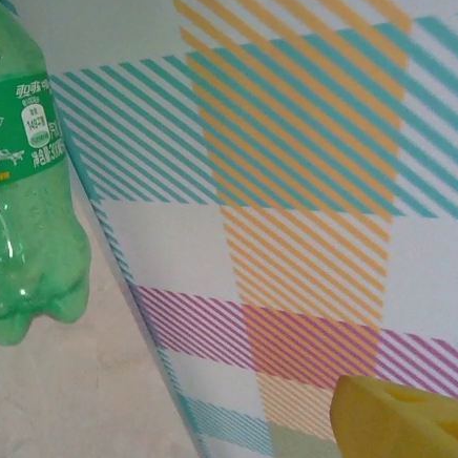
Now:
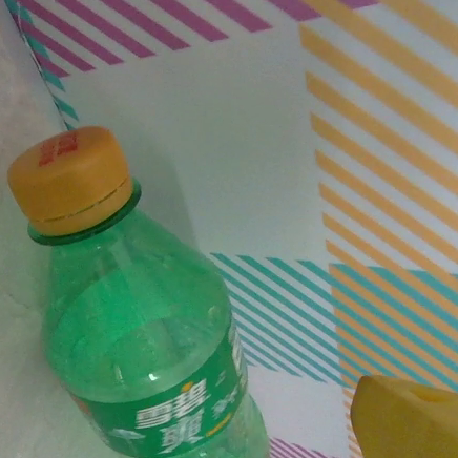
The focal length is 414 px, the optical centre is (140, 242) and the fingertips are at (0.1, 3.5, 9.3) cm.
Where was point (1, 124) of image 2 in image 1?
out of view
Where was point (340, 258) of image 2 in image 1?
[194, 47]
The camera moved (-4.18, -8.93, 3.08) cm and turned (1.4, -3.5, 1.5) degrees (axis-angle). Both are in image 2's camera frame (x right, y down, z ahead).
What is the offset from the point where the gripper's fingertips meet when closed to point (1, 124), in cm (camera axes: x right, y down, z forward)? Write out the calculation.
In image 1: out of view, so can't triangulate
Depth ≈ 12.5 cm
Right of the camera = (x - centre x) · depth / focal length = (1 - 140) · 12.5 / 414 = -4.2 cm
Down from the camera = (y - centre y) · depth / focal length = (124 - 242) · 12.5 / 414 = -3.6 cm
From the fingertips = (right, down, depth) - fingertips = (-4.2, -3.6, 12.5) - (0.1, 3.5, 9.3) = (-4.3, -7.1, 3.2) cm
Between the fingers? no
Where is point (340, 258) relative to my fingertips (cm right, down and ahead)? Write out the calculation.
In image 1: (194, 47)
Lens distortion: small
Without the rotation = (194, 47) rotated by (-1.4, 3.5, -1.5) degrees = (214, 56)
Shift in y = 56 - 258 = -202 px
Pixels from centre = 56 - 242 = -186 px
Depth = (focal length · move down - pixels from centre · move ahead) / shift = (414 · (-8.93) - (-186) · 3.08) / (-202) = (-3697.02 - (-572.88)) / (-202) = -3124.14 / (-202) = 15.5 cm
Right of the camera = (x - centre x) · depth / focal length = (340 - 140) · 15.5 / 414 = 7.5 cm
Down from the camera = (y - centre y) · depth / focal length = (258 - 242) · 15.5 / 414 = 0.6 cm
From the fingertips = (right, down, depth) - fingertips = (7.5, 0.6, 15.5) - (0.1, 3.5, 9.3) = (7.4, -2.9, 6.2) cm
Between the fingers? no
